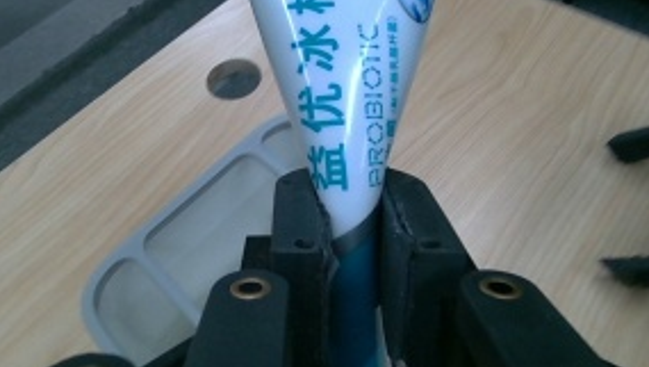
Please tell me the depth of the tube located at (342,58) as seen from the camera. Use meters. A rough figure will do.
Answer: Roughly 0.08 meters
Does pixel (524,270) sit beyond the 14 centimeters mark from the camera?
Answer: Yes
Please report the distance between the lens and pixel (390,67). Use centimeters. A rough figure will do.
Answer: Roughly 8 centimeters
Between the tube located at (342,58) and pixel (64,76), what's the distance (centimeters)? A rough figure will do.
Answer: Roughly 145 centimeters
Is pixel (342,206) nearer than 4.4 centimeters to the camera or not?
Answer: No
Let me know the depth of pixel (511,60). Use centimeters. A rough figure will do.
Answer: Roughly 43 centimeters
